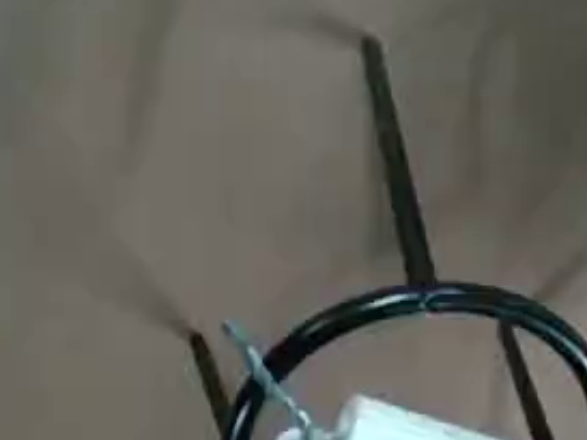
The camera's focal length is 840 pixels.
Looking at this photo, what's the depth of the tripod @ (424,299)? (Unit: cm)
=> About 15 cm.
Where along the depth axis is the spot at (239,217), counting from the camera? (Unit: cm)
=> About 28 cm.
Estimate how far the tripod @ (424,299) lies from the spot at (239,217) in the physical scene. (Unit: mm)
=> About 131 mm.
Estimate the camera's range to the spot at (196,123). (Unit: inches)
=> About 10 in.
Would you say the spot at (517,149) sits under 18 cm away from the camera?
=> No.
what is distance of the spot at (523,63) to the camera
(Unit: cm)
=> About 26 cm.
